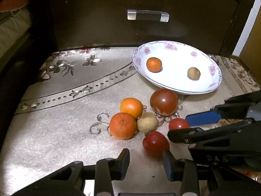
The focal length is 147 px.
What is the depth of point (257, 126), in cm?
9.9
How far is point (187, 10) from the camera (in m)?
0.26
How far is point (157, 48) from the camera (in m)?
0.30
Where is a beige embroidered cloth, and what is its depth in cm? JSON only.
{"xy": [57, 119], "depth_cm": 19.5}
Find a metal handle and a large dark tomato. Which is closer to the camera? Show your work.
Metal handle: at (147, 16), depth ≈ 25.2 cm
Large dark tomato: at (164, 102), depth ≈ 20.1 cm
Comparison: 20.1 < 25.2
Answer: large dark tomato
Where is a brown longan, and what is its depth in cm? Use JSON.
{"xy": [194, 72], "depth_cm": 26.4}
